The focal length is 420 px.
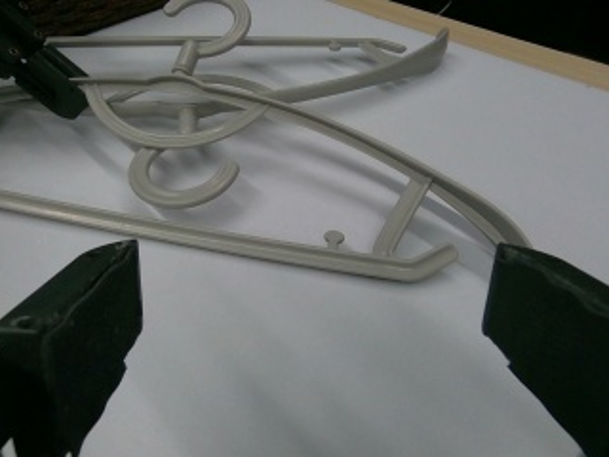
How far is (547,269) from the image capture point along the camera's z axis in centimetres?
8.1

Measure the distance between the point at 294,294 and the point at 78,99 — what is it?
20.0 cm

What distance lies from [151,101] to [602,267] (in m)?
0.300

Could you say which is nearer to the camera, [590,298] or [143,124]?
[590,298]

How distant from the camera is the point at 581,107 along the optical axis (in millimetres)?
316

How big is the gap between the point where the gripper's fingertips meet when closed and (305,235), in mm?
118

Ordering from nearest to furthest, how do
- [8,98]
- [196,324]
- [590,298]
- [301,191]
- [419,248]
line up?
[590,298] → [196,324] → [419,248] → [301,191] → [8,98]

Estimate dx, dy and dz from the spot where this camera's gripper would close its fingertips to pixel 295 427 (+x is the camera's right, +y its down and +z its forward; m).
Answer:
(-0.003, 0.072, 0.051)

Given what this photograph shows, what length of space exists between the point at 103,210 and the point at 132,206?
16 mm

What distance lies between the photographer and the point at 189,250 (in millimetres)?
222

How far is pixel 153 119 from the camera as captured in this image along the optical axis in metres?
0.298

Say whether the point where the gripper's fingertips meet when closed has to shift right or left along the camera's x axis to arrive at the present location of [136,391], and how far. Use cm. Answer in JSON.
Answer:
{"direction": "left", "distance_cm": 7.2}

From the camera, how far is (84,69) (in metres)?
0.352

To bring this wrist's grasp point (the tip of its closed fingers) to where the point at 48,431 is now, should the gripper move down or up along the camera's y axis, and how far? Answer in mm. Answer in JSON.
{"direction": "down", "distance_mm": 25}

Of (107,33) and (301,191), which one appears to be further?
(107,33)

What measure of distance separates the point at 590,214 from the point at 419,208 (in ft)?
0.307

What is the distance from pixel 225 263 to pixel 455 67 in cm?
26.4

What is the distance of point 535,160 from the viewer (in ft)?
0.899

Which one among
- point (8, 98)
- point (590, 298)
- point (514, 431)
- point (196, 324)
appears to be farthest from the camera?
point (8, 98)

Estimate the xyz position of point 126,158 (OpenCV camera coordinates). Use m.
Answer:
(-0.121, -0.047, 0.271)

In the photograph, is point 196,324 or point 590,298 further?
point 196,324

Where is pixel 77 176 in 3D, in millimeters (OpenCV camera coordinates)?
(-150, -34, 260)

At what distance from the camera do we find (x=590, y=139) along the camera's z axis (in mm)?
289

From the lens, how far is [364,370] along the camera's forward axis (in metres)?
0.180

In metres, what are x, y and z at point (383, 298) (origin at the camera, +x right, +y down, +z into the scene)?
(0.038, 0.034, 0.204)

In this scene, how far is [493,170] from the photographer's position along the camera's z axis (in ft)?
0.880

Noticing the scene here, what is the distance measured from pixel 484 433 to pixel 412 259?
0.268ft
